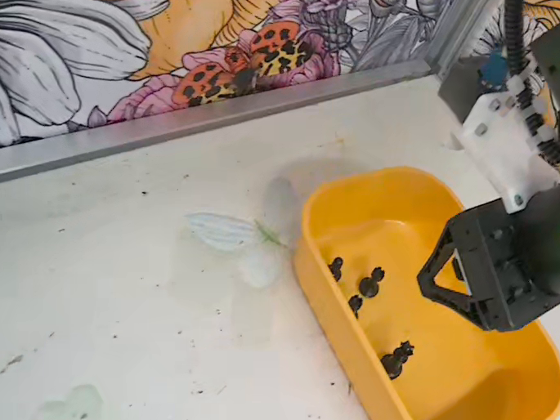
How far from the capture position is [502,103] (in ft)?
0.972

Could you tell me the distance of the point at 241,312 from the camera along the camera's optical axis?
45.6 cm

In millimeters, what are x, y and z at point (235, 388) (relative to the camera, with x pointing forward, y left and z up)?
(420, 27, -120)

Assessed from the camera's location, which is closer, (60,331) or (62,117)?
(60,331)

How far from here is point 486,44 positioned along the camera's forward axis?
71.4 centimetres

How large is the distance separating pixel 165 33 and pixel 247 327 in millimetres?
237

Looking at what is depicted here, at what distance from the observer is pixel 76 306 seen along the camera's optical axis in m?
0.433

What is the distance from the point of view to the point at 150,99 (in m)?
0.558

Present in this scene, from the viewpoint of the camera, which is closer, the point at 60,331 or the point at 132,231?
the point at 60,331

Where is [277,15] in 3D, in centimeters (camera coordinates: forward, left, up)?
(55.2, -0.3, 17.4)

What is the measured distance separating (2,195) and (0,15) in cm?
11.8

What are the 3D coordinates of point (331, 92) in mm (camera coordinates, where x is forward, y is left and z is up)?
(652, -64, 127)

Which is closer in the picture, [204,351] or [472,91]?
[472,91]

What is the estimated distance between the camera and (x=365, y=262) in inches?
19.86

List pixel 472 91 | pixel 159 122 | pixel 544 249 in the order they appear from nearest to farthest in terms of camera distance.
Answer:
pixel 544 249 < pixel 472 91 < pixel 159 122

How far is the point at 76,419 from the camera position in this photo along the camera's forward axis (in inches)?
15.37

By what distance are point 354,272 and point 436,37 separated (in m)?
0.394

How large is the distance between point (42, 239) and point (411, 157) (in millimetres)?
352

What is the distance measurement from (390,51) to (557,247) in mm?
500

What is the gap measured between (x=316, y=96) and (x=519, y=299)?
409 mm

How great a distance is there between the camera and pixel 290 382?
43.1cm

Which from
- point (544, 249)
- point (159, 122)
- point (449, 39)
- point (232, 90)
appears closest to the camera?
point (544, 249)

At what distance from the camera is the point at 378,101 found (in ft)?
2.137
